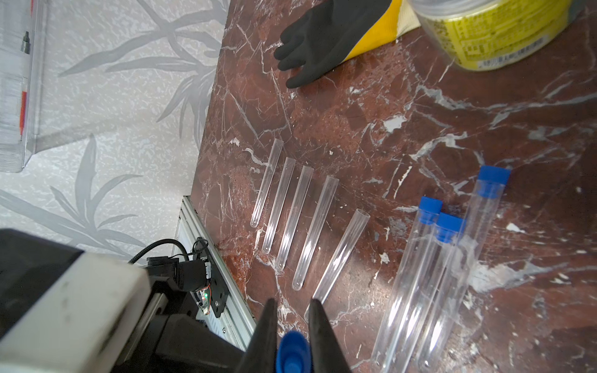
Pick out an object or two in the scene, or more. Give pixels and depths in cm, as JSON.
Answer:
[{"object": "blue stopper", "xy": [292, 352], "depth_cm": 7.8}]

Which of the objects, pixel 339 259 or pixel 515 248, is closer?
pixel 515 248

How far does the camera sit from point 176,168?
668 millimetres

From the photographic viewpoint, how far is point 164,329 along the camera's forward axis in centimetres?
11.7

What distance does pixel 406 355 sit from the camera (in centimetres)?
18.5

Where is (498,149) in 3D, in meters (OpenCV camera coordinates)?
(0.150, -0.026, 0.152)

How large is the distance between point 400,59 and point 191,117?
0.602 m

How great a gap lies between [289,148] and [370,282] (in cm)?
20.1

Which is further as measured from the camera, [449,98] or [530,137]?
[449,98]

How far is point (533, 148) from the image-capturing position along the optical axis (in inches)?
5.49

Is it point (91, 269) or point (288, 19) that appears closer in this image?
point (91, 269)

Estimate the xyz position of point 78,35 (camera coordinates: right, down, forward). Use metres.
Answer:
(-0.464, -0.310, 0.458)

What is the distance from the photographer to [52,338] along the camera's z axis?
53 millimetres

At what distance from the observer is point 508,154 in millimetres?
148

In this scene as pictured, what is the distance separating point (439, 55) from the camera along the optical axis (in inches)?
7.22

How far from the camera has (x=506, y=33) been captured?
0.411 feet

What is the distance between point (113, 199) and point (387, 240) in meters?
0.728

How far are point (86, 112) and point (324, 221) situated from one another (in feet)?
2.062
